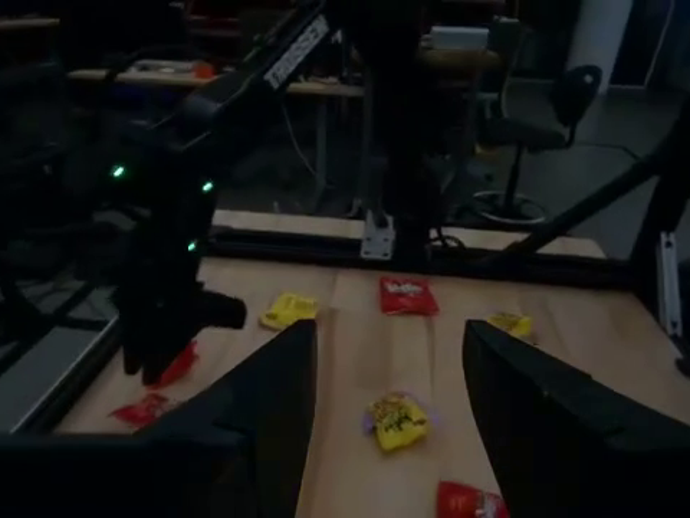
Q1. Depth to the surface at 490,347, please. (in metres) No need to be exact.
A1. Approximately 0.09 m.

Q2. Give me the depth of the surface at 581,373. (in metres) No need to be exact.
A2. Approximately 0.08 m.

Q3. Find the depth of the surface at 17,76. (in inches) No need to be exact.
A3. Approximately 123 in.

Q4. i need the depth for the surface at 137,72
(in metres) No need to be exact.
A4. Approximately 2.99 m.

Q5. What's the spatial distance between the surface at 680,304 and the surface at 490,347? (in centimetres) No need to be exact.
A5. Approximately 74 cm.

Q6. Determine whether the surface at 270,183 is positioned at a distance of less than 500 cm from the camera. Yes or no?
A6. Yes.

